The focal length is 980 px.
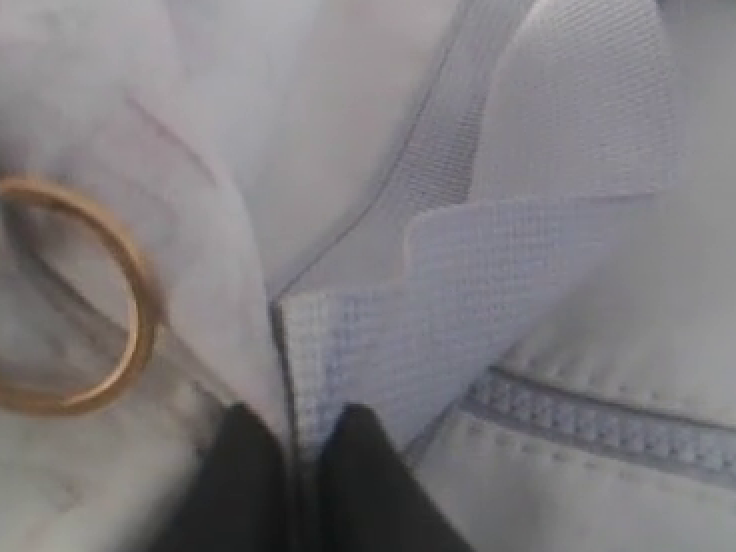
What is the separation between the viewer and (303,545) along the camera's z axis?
0.340ft

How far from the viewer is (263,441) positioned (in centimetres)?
10.7

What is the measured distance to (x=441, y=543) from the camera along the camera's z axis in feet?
0.29

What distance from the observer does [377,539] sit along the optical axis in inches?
3.50
